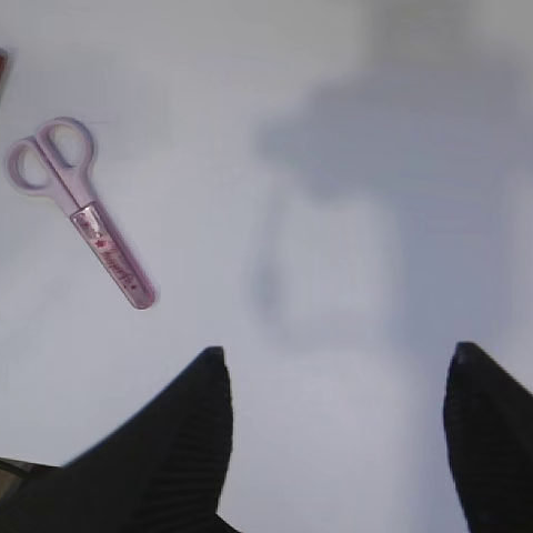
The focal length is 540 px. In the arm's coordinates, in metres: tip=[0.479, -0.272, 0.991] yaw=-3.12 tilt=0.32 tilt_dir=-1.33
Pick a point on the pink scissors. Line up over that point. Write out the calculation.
Pink scissors: at (68, 188)
Spot straight below the gripper: (353, 251)
Error right in the picture ≈ -0.167 m
Error up in the picture ≈ 0.037 m
Picture right, in the arm's axes = (cos(yaw), sin(yaw)) = (cos(-3.12), sin(-3.12)) = (-1.000, -0.022)
Picture up, in the arm's axes = (-sin(yaw), cos(yaw)) = (0.022, -1.000)
Move = error right × picture right + error up × picture up = -0.167 × (-1.000, -0.022) + 0.037 × (0.022, -1.000) = (0.168, -0.033) m
Goal = tip + move = (0.479, -0.272) + (0.168, -0.033) = (0.647, -0.305) m
Distance to move = √(0.168² + (-0.033)²) = 0.171 m
Lined up before the move (within 0.02 m)? 0.171 ≥ 0.02, so no
